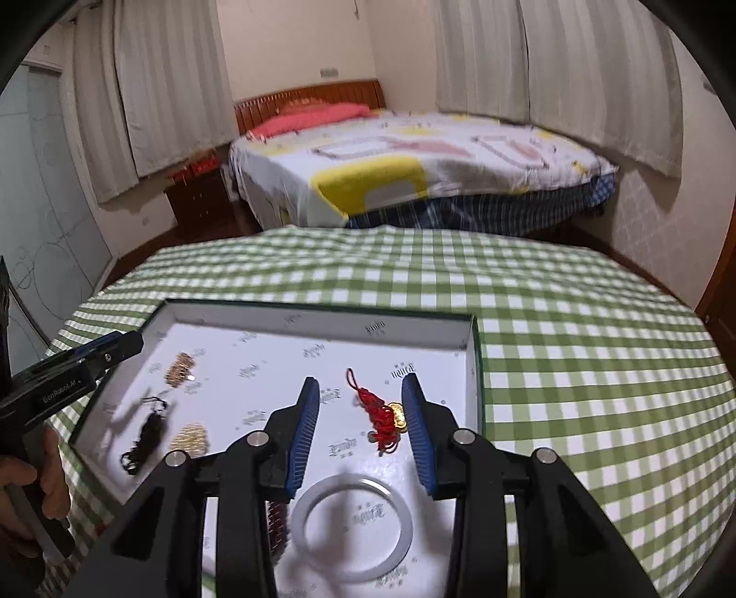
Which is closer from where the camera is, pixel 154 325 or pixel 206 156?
pixel 154 325

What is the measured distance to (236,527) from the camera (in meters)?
0.04

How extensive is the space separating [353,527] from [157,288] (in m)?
0.44

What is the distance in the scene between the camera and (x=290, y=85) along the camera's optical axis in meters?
1.79

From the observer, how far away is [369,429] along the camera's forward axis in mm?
178

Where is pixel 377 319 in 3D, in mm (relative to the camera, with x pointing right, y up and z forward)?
(15, -3, 221)

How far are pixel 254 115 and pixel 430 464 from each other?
2552mm

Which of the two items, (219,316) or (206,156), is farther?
(206,156)

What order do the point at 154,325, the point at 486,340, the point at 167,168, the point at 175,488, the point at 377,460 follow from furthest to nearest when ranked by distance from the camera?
the point at 167,168, the point at 154,325, the point at 486,340, the point at 377,460, the point at 175,488

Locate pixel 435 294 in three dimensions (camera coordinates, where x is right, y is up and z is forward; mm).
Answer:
(75, 21, 265)

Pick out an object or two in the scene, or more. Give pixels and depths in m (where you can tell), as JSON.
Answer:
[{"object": "white bangle", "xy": [353, 529]}, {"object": "gold ingot", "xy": [380, 414], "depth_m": 0.176}, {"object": "dark red bead bracelet", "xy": [278, 529]}, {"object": "green-and-white checked tablecloth", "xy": [575, 350], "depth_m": 0.195}]

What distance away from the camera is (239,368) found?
0.759 feet

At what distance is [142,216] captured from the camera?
1.79 meters

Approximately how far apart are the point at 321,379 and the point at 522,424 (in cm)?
15.5

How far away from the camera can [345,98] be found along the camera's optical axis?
6.589 ft

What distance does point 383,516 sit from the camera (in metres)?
0.13

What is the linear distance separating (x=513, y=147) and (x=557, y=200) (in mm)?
228

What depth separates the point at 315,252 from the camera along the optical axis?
0.38m
